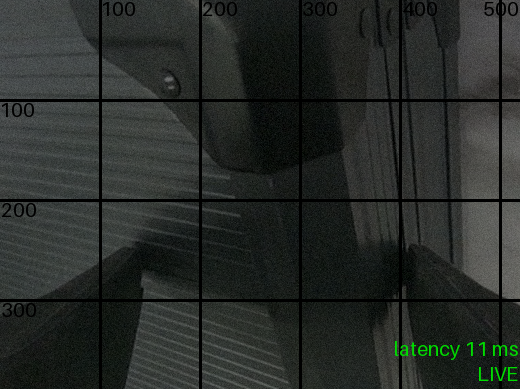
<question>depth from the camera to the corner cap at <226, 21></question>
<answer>88 mm or so.</answer>
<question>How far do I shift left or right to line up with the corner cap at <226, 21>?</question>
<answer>Approximately 6 mm left.</answer>
